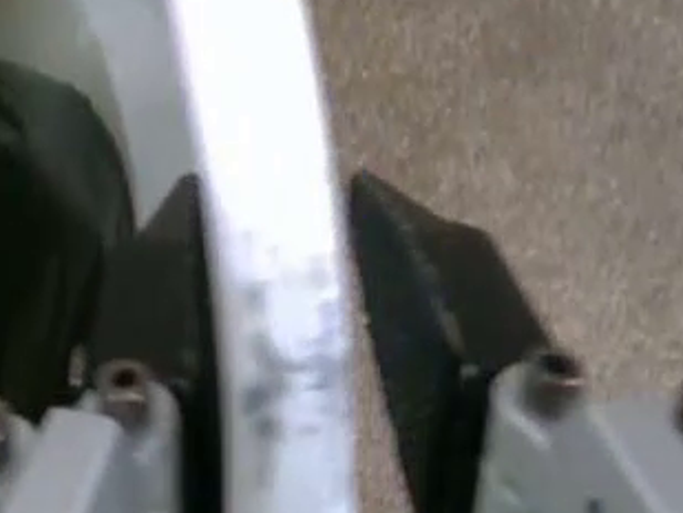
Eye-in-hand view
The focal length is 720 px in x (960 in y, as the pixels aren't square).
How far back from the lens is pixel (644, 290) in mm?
Its depth is about 327 mm.
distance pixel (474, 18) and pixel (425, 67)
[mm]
Somewhere around 25 mm.
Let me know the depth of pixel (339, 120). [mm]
Roughly 325 mm from the viewpoint.
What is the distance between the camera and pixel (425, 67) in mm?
Pixel (425, 67) sits about 322 mm away.
